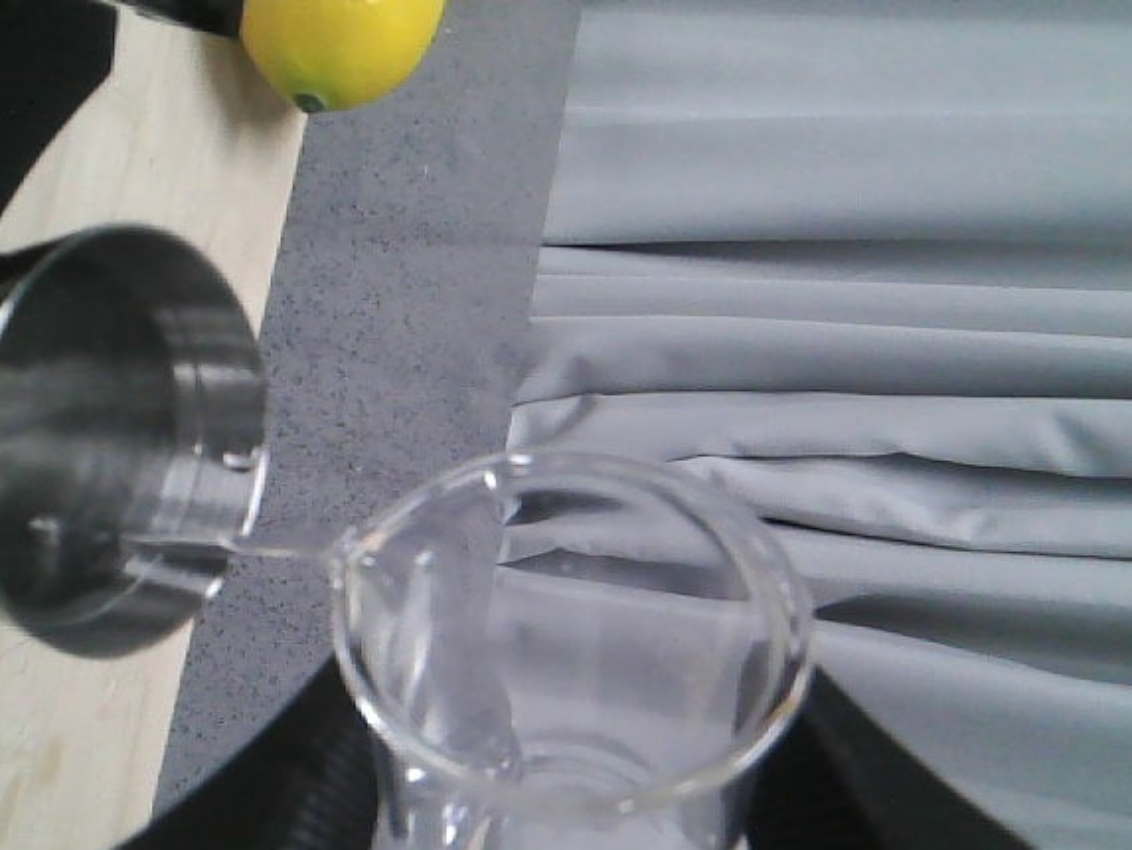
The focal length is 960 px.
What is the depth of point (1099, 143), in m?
0.61
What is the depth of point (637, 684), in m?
0.14
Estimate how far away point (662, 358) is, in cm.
64.6
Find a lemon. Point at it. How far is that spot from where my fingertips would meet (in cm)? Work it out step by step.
Where the fingertips would meet: at (583, 716), depth: about 11.7 cm
Lemon: at (330, 54), depth: about 28.0 cm
Ahead = object depth - fingertip depth = 28.0 - 11.7 = 16.3 cm
Right of the fingertips: about -7.2 cm
Down from the fingertips: about -14.6 cm
Distance = sqrt(ahead^2 + right^2 + down^2) = sqrt(16.3^2 + (-7.2)^2 + (-14.6)^2) = 23.0 cm
